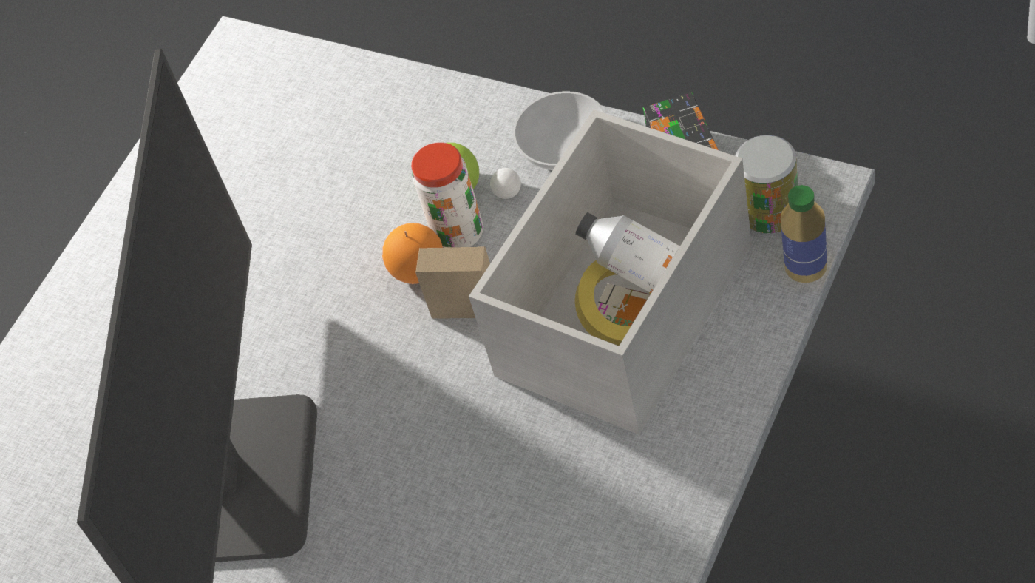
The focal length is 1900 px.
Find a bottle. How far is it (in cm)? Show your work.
Position in the image: (628, 248)
Edge pixels: (580, 222), (665, 269)
Apparent span = √((665 − 580)² + (269 − 222)²) = 97 px
Real span ≈ 11.6 cm
Depth = focal length × real span ÷ apparent span = 1900 × 11.6 ÷ 97 = 227.2 cm
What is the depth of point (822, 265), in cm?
229.1
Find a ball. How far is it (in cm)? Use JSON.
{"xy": [505, 183], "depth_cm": 242.8}
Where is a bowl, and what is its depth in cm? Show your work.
Position in the image: (551, 126)
Edge pixels: (522, 155), (581, 93)
Apparent span = √((581 − 522)² + (155 − 93)²) = 86 px
Real span ≈ 11.5 cm
Depth = focal length × real span ÷ apparent span = 1900 × 11.5 ÷ 86 = 254.1 cm
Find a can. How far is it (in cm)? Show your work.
Position in the image: (767, 180)
Edge pixels: (762, 135), (780, 231)
Apparent span = √((780 − 762)² + (231 − 135)²) = 98 px
Real span ≈ 12.4 cm
Depth = focal length × real span ÷ apparent span = 1900 × 12.4 ÷ 98 = 240.4 cm
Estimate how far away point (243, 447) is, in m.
2.29
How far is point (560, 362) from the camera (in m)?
2.18
